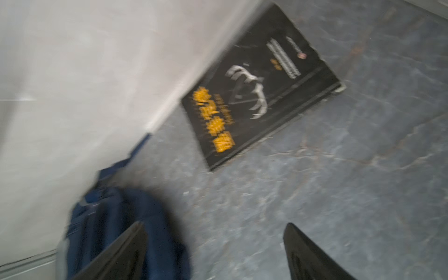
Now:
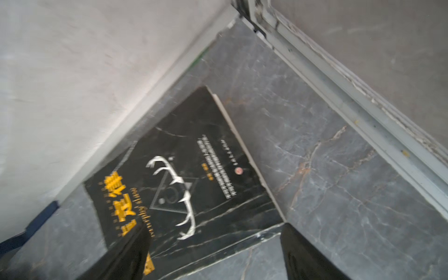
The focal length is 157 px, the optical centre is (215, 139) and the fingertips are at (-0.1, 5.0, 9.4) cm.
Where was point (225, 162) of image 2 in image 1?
[291, 53]
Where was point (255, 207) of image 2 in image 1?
[315, 78]
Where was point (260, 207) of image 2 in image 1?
[320, 77]
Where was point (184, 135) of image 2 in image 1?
[257, 44]
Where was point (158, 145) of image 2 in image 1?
[236, 58]
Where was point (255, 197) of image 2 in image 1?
[316, 71]
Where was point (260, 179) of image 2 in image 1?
[320, 56]
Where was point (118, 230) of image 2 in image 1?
[204, 126]
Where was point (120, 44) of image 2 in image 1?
out of view
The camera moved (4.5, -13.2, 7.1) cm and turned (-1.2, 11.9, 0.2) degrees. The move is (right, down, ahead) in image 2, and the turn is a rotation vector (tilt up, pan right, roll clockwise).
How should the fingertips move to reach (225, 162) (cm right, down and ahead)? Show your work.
In image 1: (291, 53)
Lens distortion: small, but non-square pixels can throw off triangulation
Estimated depth ≈ 15.0 cm
Right of the camera = (x - centre x) · depth / focal length = (225 - 215) · 15.0 / 157 = 1.0 cm
Down from the camera = (y - centre y) · depth / focal length = (162 - 139) · 15.0 / 157 = 2.2 cm
Offset = (right, down, depth) - fingertips = (1.0, 2.2, 15.0) - (-0.1, 5.0, 9.4) = (1.1, -2.8, 5.6) cm
Is that point where the fingertips would close? no
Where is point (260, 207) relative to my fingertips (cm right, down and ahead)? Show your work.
In image 1: (320, 77)
Lens distortion: small
Without the rotation = (320, 77) rotated by (1.2, -11.9, -0.2) degrees = (278, 80)
Parallax in y = 80 - 207 = -127 px
Pixels from centre = 80 - 139 = -59 px
Depth = (focal length · move down - pixels from centre · move ahead) / parallax = (157 · (-13.2) - (-59) · 7.1) / (-127) = (-2072.4 - (-418.9)) / (-127) = -1653.5 / (-127) = 13.0 cm
Right of the camera ≈ 3.7 cm
Down from the camera ≈ 5.3 cm
Offset = (right, down, depth) - fingertips = (3.7, 5.3, 13.0) - (-0.1, 5.0, 9.4) = (3.8, 0.3, 3.6) cm
Is that point where the fingertips would close? no
